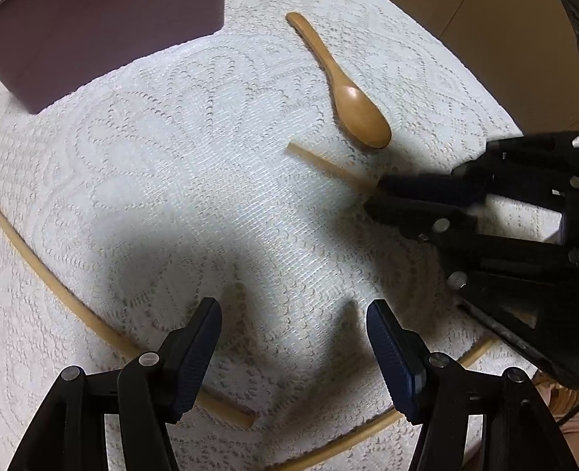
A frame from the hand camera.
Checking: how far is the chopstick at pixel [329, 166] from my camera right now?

~156mm

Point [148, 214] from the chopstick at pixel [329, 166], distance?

~102mm

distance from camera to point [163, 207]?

~138mm

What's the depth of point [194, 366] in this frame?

~84mm

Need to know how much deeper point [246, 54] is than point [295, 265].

~30mm

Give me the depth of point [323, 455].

~115mm

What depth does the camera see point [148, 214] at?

~136mm

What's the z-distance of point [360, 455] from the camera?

~118mm

